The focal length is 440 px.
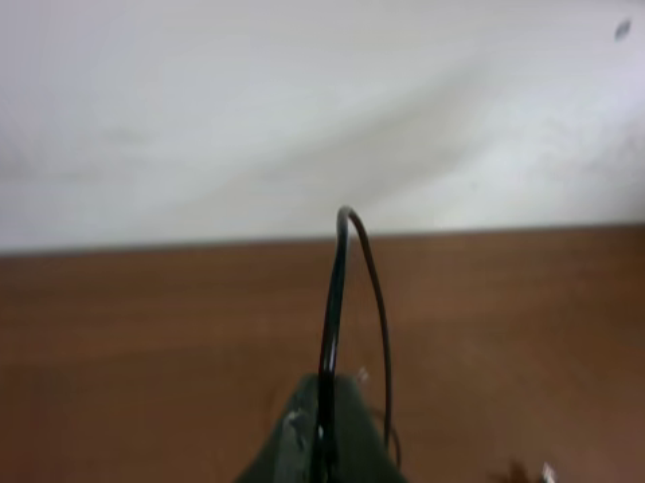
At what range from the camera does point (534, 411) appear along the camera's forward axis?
0.516m

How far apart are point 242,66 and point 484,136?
31.9 centimetres

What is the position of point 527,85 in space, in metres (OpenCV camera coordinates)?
(0.243, -0.186, 0.507)

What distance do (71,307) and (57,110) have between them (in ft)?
0.720

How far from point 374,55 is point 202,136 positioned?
199mm

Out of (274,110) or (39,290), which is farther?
(39,290)

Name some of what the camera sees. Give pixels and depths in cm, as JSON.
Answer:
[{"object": "pale wall", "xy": [307, 109], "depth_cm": 47.3}]

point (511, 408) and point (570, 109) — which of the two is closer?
point (511, 408)

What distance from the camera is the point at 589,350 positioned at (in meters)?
0.589

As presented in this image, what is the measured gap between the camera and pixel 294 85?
44.7 centimetres

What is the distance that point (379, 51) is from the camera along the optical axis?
43.7 centimetres

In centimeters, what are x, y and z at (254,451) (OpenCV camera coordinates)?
(-6.8, 21.0, 43.6)

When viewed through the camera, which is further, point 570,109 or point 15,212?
point 570,109

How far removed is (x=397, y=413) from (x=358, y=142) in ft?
1.042

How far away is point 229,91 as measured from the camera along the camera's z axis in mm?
440

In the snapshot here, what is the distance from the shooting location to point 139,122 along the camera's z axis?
44.5cm

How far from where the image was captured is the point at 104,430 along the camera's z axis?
1.398 feet

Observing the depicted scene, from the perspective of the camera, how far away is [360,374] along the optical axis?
0.509 metres
